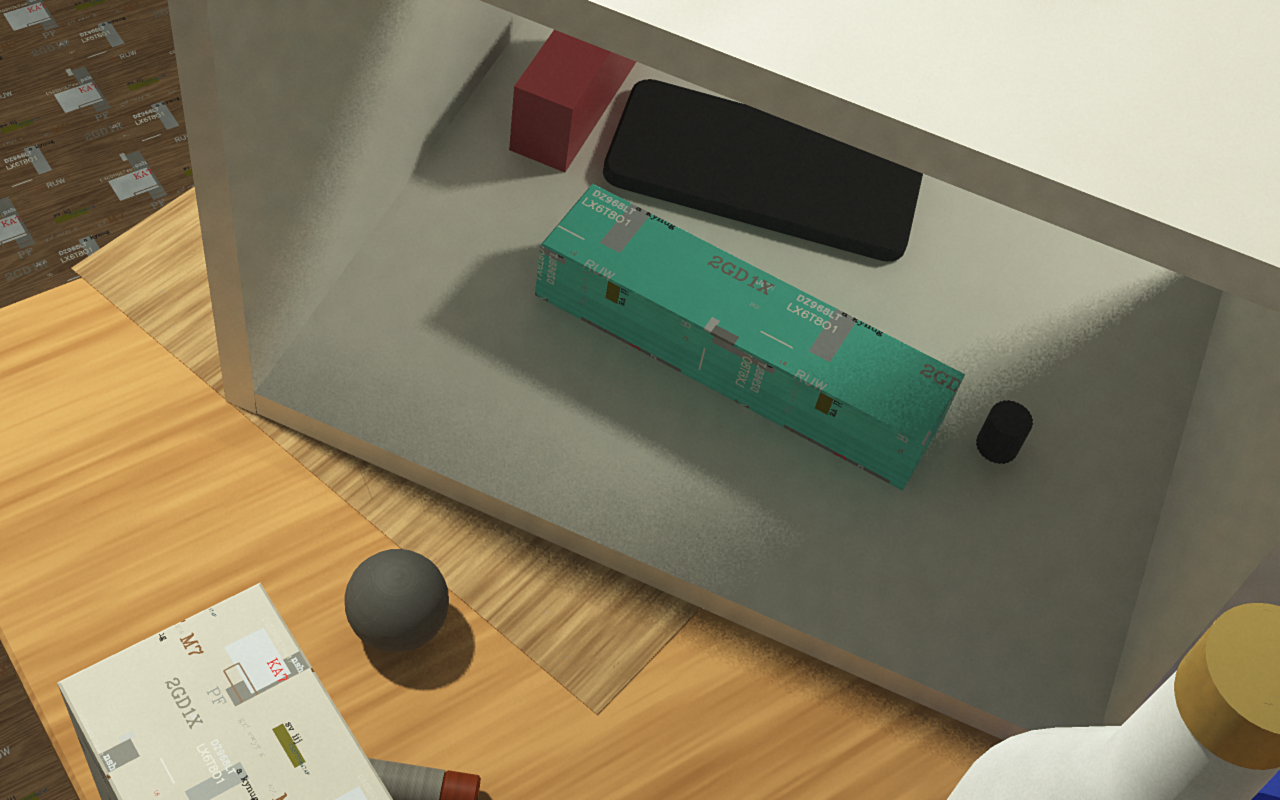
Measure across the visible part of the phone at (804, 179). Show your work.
Actual size ~ 14.6 cm
Opposite edges: (617, 128), (914, 210)
Apparent size = sqrt((914 - 617)**2 + (210 - 128)**2) = 308 px
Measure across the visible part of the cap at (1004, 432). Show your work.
Actual size ~ 2.8 cm
Opposite edges: (990, 461), (1019, 403)
Apparent size = sqrt((1019 - 990)**2 + (461 - 403)**2) = 65 px
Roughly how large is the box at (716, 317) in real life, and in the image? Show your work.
Actual size ~ 18.3 cm
Opposite edges: (553, 231), (935, 433)
Apparent size = sqrt((935 - 553)**2 + (433 - 231)**2) = 432 px
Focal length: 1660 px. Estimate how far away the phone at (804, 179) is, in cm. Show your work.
Distance from the camera = focal length * actual size / apparent size = 1660 * 14.6 / 308 = 78.7 cm
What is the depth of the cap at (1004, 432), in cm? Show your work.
Distance from the camera = focal length * actual size / apparent size = 1660 * 2.8 / 65 = 71.5 cm
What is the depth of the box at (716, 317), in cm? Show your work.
Distance from the camera = focal length * actual size / apparent size = 1660 * 18.3 / 432 = 70.3 cm
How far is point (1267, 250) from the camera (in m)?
0.430
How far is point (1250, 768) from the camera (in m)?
0.344
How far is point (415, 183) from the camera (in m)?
0.767
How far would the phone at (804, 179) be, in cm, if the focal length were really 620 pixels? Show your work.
Distance from the camera = focal length * actual size / apparent size = 620 * 14.6 / 308 = 29.4 cm
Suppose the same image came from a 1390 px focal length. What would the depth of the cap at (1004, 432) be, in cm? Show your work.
Distance from the camera = focal length * actual size / apparent size = 1390 * 2.8 / 65 = 59.9 cm
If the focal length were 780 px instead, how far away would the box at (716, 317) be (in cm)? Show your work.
Distance from the camera = focal length * actual size / apparent size = 780 * 18.3 / 432 = 33.0 cm
